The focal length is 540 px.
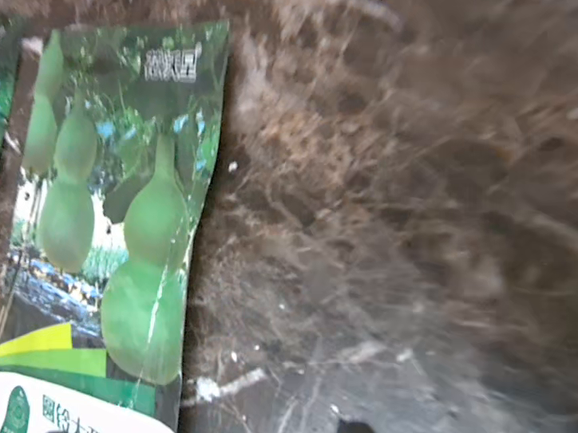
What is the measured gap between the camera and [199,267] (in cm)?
18.7

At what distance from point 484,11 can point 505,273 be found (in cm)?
6.2

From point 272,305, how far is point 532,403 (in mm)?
70

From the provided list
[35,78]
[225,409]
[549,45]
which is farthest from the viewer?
[35,78]

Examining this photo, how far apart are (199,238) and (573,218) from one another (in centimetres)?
10.9

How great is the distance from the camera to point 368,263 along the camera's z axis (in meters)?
0.158

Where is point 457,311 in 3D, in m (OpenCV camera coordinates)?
(0.041, 0.021, 0.147)

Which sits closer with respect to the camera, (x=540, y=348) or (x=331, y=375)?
(x=540, y=348)

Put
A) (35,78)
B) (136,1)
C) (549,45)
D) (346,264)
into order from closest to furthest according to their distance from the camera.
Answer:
(549,45) < (346,264) < (136,1) < (35,78)

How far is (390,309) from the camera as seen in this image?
15.5 cm

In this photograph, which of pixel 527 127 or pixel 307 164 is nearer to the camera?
pixel 527 127

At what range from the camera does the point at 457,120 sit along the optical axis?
14.6cm

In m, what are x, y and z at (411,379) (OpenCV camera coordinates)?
(0.030, 0.039, 0.153)

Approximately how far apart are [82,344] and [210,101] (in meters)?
0.104

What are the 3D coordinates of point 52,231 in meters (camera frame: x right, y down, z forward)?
(-0.102, 0.006, 0.220)

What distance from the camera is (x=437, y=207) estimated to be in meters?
0.149

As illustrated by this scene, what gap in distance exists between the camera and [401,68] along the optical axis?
0.153m

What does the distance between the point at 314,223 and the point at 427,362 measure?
45 millimetres

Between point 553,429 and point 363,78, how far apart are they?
0.092 metres

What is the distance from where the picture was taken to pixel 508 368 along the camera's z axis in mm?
142

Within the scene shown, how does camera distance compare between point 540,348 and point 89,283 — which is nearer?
point 540,348

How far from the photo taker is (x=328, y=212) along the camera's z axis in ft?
0.536

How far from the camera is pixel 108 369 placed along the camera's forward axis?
20.1cm
